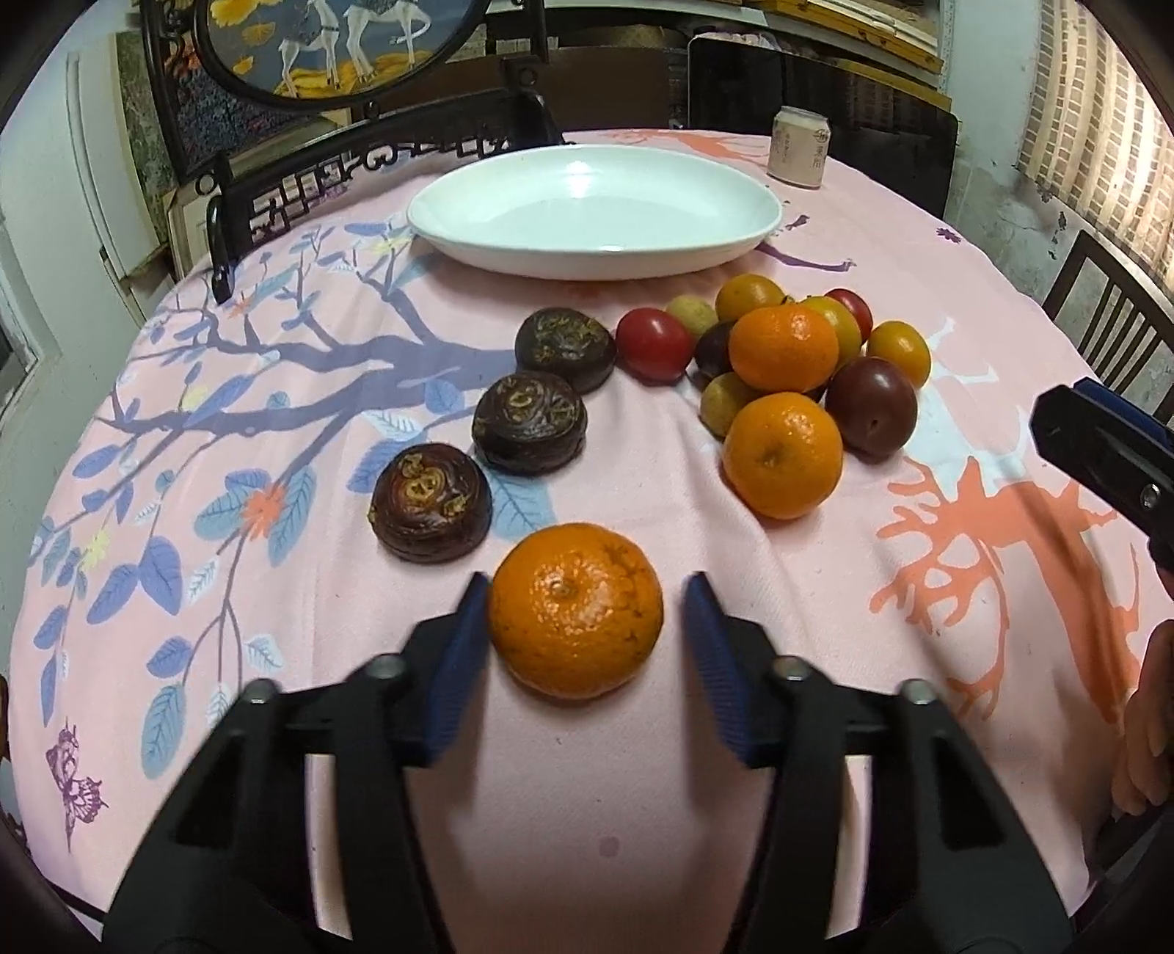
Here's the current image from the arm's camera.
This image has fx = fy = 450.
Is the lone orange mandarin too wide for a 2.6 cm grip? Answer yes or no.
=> yes
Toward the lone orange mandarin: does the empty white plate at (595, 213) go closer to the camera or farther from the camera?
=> closer
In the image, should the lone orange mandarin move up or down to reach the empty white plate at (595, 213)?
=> up
